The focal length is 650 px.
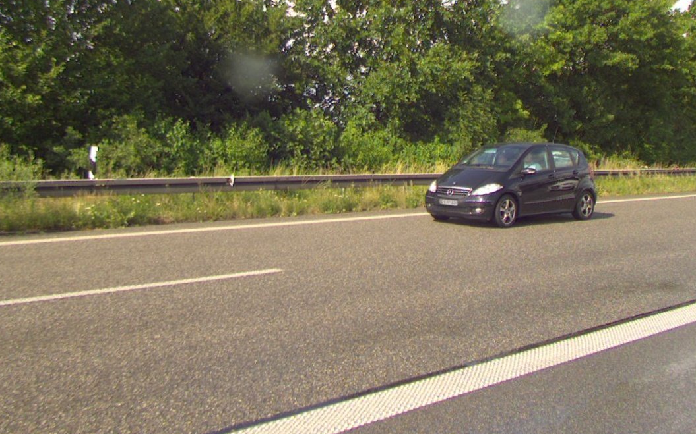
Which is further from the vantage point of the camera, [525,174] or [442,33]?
[442,33]

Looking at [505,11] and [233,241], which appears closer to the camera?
[233,241]

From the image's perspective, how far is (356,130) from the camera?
19042mm

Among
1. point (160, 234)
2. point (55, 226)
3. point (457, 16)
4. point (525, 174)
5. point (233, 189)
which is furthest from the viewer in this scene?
point (457, 16)

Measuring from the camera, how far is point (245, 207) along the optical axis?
44.4ft

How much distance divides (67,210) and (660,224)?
35.7 ft

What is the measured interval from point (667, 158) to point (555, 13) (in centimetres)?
973

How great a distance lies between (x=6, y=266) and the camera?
739 centimetres

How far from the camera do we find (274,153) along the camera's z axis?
61.1 ft

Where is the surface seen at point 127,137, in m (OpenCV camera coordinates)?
(-5.10, -1.76, 14.90)

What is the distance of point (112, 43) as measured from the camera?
52.1 ft

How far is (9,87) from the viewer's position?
1362 centimetres

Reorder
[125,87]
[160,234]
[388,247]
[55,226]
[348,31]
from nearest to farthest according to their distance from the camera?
[388,247] < [160,234] < [55,226] < [125,87] < [348,31]

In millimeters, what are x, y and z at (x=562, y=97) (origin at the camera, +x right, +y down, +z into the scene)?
(8682, -4694, 26558)

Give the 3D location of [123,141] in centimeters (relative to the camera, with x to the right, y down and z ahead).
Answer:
(-519, -166, 1486)

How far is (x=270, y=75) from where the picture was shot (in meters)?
21.2

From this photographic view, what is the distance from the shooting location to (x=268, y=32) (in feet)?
66.6

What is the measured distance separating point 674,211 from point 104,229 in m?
12.5

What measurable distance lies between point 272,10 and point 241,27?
3.81 ft

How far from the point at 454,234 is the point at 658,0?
21.5 m

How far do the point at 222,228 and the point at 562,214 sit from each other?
7433mm

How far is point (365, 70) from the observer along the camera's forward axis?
82.6 feet

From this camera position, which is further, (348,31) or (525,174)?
(348,31)
